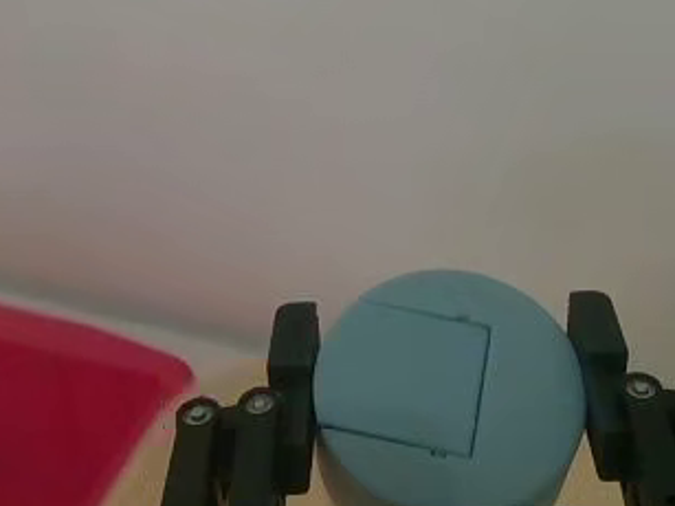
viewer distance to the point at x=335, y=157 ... 0.34 metres
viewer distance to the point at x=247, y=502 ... 0.14 metres
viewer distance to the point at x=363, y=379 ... 0.16 metres
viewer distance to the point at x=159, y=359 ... 0.31 metres
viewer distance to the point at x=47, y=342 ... 0.31 metres
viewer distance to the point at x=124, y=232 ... 0.40 metres
